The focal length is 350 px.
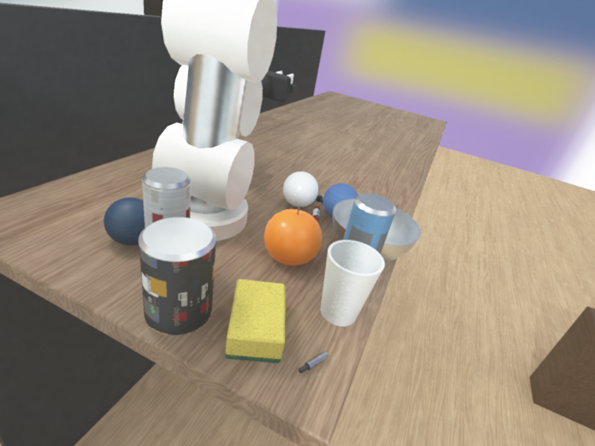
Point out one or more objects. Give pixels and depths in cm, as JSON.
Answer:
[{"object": "sponge", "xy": [256, 322], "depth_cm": 37.5}, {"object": "ball", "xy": [125, 220], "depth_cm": 45.8}, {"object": "plug", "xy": [314, 362], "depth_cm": 37.5}, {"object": "can", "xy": [177, 274], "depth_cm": 33.6}]

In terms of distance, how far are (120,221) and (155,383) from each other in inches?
39.97

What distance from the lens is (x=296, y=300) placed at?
46.1 cm

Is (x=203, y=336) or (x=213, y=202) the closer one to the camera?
(x=203, y=336)

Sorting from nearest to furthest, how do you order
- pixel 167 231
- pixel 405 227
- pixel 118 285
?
1. pixel 167 231
2. pixel 118 285
3. pixel 405 227

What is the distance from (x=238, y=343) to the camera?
35.7cm

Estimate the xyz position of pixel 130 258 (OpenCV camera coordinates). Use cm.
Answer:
(-22.5, 4.8, 47.6)

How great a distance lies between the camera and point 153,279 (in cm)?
34.1

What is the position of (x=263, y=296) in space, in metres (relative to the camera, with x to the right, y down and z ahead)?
(-0.039, 0.085, 0.408)

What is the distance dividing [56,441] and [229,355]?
0.965 metres

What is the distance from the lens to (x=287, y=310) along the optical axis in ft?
1.457

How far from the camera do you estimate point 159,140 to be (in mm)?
497

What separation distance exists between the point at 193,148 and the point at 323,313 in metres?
0.282

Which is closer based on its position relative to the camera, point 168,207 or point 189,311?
point 189,311

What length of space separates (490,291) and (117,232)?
214.1 cm

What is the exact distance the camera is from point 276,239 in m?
0.481

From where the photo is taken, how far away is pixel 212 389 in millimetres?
358

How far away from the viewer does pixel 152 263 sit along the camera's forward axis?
331mm
